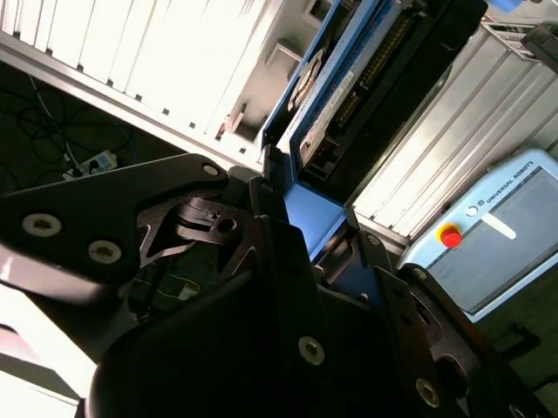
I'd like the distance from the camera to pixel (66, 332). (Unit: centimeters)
6.2
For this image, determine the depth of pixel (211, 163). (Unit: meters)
0.113
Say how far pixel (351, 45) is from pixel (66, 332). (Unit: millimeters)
135
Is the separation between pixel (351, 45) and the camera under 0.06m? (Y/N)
N
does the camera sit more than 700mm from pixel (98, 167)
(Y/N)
Y
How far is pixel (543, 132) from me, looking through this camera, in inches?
19.8
